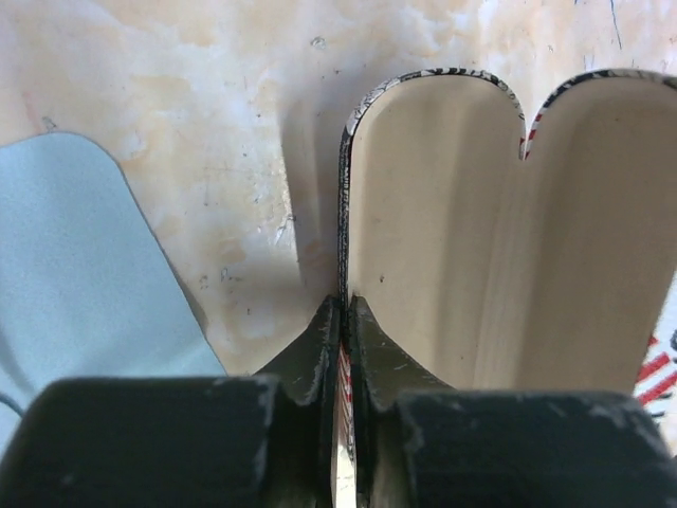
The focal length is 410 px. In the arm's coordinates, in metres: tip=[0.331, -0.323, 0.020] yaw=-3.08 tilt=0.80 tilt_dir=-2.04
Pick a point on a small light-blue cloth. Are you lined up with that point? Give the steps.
Small light-blue cloth: at (95, 306)
Spot straight below the gripper: (339, 303)
Offset right in the image ≈ -0.077 m
Offset up in the image ≈ 0.012 m
Image right, in the arm's axes = (cos(yaw), sin(yaw)) = (cos(-3.08), sin(-3.08)) = (-0.998, -0.062)
Image up, in the arm's axes = (-sin(yaw), cos(yaw)) = (0.062, -0.998)
Move = offset right * image right + offset up * image up = -0.077 * (-0.998, -0.062) + 0.012 * (0.062, -0.998) = (0.078, -0.007) m
New position = tip + move = (0.331, -0.323) + (0.078, -0.007) = (0.409, -0.330) m
Length of the move = sqrt(0.078^2 + (-0.007)^2) = 0.078 m
Lined up (within 0.02 m)? 0.078 >= 0.02, so no
